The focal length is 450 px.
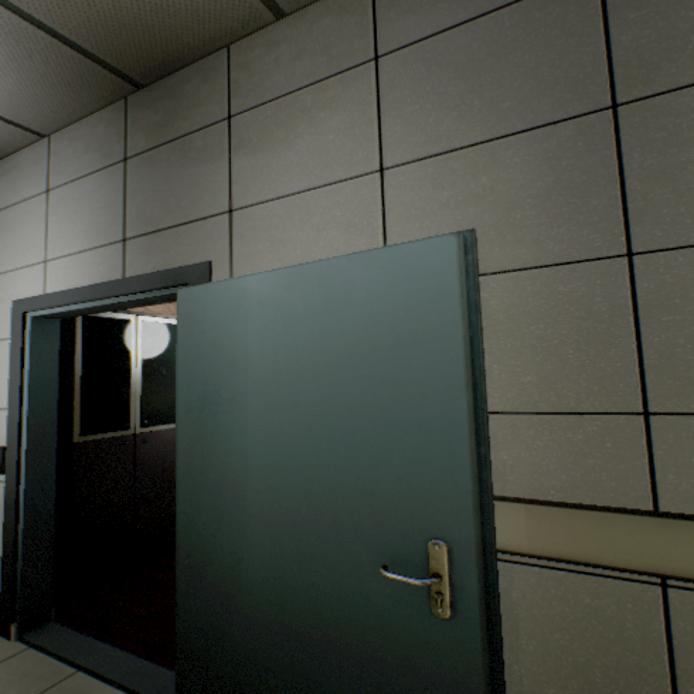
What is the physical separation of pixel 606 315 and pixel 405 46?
51.5 inches

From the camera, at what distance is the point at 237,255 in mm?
2172

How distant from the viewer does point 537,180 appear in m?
1.55

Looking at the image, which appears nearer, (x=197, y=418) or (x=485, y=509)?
(x=485, y=509)

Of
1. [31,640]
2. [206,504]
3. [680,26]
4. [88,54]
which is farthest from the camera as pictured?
[31,640]

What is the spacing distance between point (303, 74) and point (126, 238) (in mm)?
1361

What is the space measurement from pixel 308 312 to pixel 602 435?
108 centimetres

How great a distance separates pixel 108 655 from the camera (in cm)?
269

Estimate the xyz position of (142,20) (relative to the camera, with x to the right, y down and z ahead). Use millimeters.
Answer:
(-962, -1533, 2046)

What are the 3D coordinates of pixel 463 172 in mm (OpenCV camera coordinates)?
(432, -651, 1666)

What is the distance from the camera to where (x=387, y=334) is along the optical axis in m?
1.57

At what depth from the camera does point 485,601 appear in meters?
1.41

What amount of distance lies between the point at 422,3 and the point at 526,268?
3.82ft

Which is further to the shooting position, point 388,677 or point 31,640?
point 31,640

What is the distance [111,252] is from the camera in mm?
2639

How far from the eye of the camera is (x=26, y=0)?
1907mm

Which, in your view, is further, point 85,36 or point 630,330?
point 85,36

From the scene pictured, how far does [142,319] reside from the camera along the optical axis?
4035 millimetres

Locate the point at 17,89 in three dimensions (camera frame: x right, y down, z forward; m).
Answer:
(-1.89, -1.48, 2.50)

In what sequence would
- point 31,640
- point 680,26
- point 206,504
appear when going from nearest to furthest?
point 680,26, point 206,504, point 31,640

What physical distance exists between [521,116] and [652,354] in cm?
91

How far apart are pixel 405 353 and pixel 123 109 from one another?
239cm

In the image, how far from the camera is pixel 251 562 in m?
1.89
